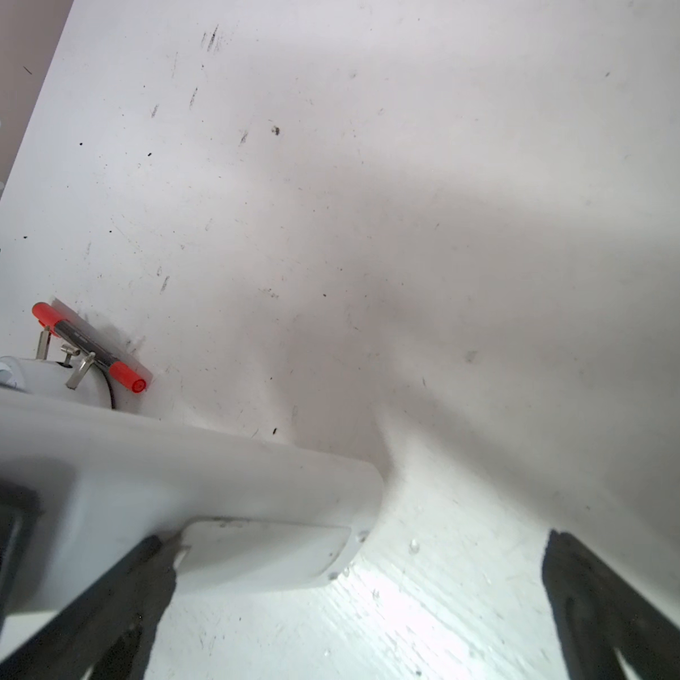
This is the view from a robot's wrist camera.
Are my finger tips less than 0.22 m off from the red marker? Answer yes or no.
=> no
